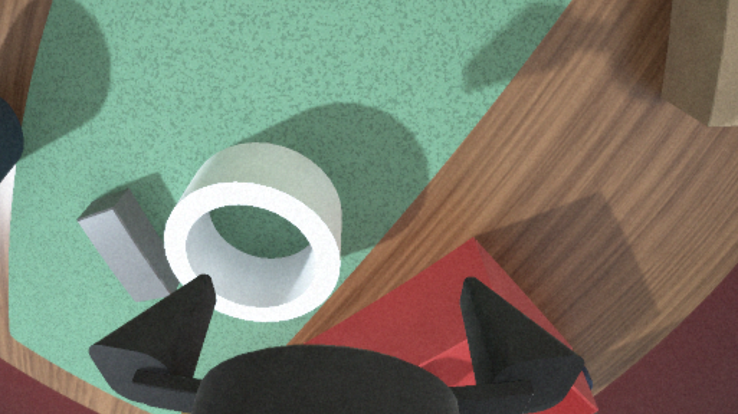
<question>If you want to line up with the block @ (x=130, y=246), is it a left or a right move?</question>
<answer>Left.</answer>
<question>How do I reposition the tool tip sideways and up or down so it's aimed at the box @ (x=734, y=46)?</question>
<answer>Right by 218 millimetres; up by 103 millimetres.</answer>
<question>How far is the roll of tape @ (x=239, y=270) from the end effector fingertips?</question>
<answer>Approx. 132 millimetres.</answer>
<question>how far is the block @ (x=130, y=246) in front of gripper along the direction its pointing</question>
<answer>Approx. 79 millimetres.</answer>
<question>Let me know the depth of the box @ (x=734, y=46).</question>
<answer>Approx. 160 millimetres.</answer>
<question>What planar nudge makes the fingers point straight at the spot at (x=144, y=164)?</question>
<answer>Left by 131 millimetres; up by 0 millimetres.</answer>
<question>Does the end effector have to travel left to line up with the spot at (x=451, y=315)?</question>
<answer>Nope.</answer>
